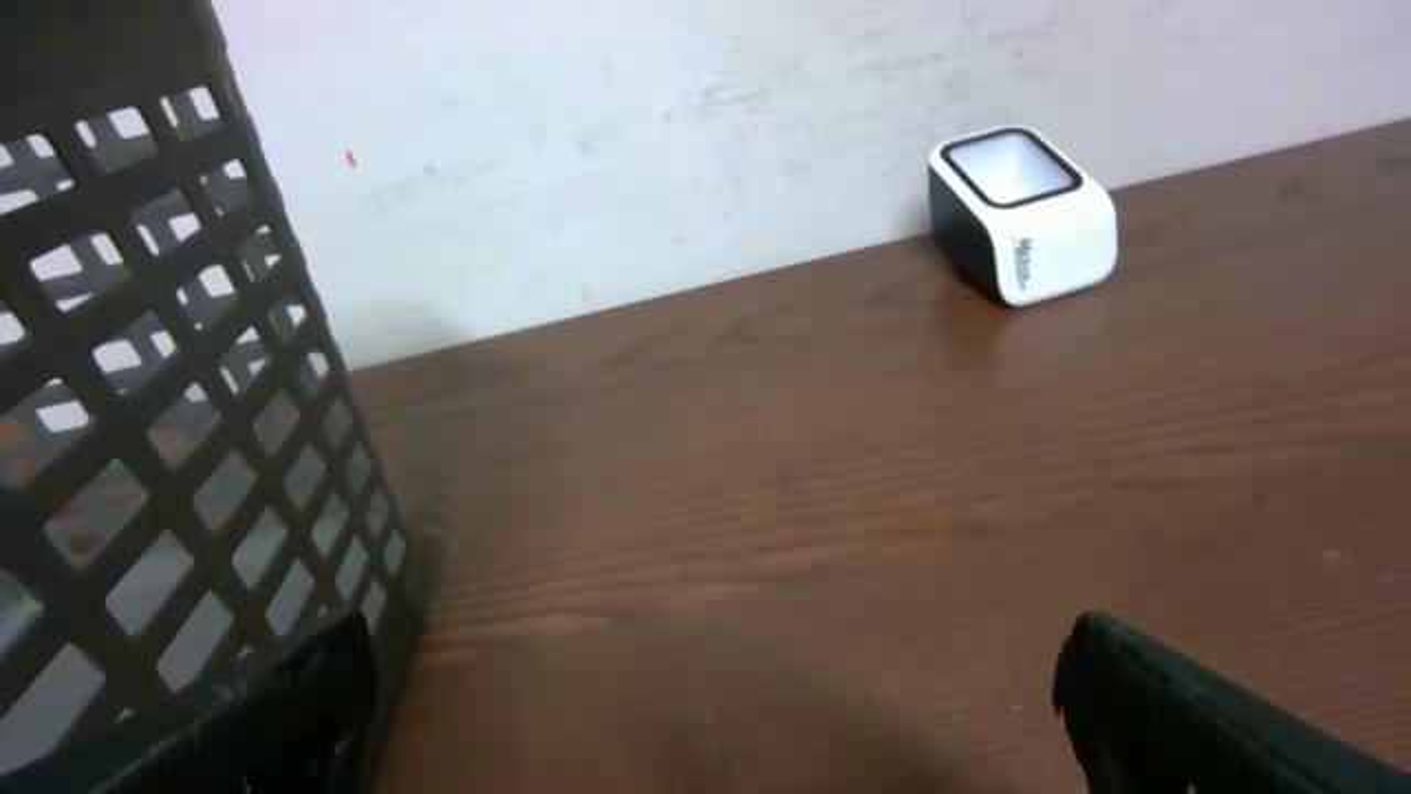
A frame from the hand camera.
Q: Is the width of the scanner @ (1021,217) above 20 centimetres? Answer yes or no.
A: no
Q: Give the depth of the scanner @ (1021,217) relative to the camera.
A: approximately 17.7 inches
